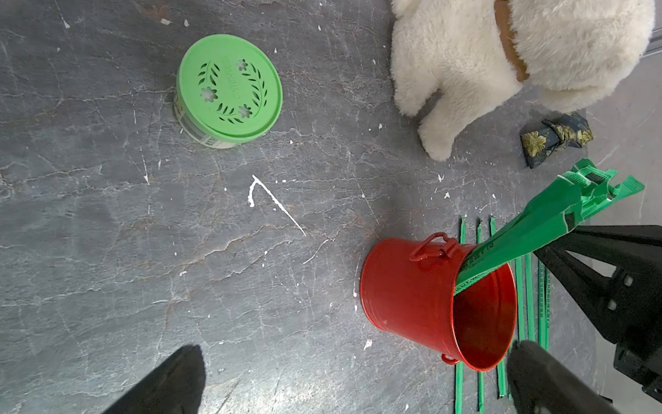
In terms of distance to the camera, between point [449, 78] and the fluffy white plush dog near [520, 38] the larger belongs to point [449, 78].
From where the picture was taken, point [162, 130] is about 0.240 m away.
Point [268, 164] has a depth from the camera of 0.281 m.
The depth of point [233, 248] exceeds that of point [80, 272] by 0.048 m.
